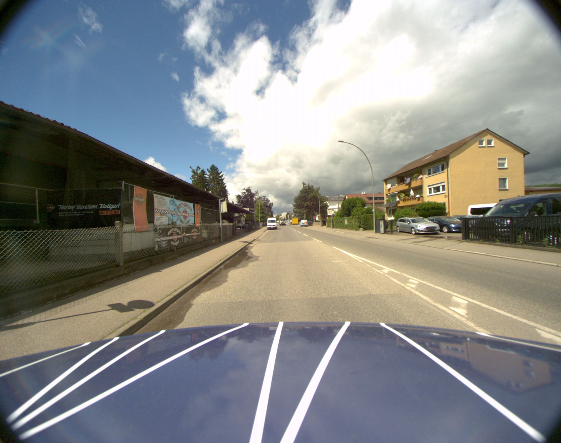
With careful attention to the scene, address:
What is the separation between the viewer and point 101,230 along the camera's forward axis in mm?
6769

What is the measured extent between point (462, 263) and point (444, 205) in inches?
1134

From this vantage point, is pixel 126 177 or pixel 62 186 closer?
pixel 62 186

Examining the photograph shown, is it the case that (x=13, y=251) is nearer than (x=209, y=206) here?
Yes

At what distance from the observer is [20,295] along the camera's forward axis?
4116 millimetres

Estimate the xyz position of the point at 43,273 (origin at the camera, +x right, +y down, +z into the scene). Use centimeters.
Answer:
(-705, 149, 584)

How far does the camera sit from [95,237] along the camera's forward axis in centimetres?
680

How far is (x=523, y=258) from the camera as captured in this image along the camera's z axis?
738 centimetres

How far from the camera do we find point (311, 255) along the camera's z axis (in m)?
9.45

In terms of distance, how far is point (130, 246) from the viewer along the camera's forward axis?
7378mm

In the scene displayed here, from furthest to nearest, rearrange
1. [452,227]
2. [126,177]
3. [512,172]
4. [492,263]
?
[512,172] → [452,227] → [126,177] → [492,263]

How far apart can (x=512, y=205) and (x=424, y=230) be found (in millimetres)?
5537

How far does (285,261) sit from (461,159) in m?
29.9

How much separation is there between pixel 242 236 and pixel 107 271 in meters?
16.5

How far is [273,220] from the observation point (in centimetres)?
4306

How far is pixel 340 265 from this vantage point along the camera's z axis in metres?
7.16

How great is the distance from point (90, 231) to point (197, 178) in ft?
204

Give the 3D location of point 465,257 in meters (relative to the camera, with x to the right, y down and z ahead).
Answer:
(7.65, 1.41, 8.21)

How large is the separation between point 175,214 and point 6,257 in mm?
5627

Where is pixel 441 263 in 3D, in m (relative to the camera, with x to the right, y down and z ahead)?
(5.85, 1.45, 7.19)

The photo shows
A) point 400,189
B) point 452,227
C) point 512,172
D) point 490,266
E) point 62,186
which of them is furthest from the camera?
point 400,189

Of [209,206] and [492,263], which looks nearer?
[492,263]

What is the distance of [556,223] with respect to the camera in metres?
7.40
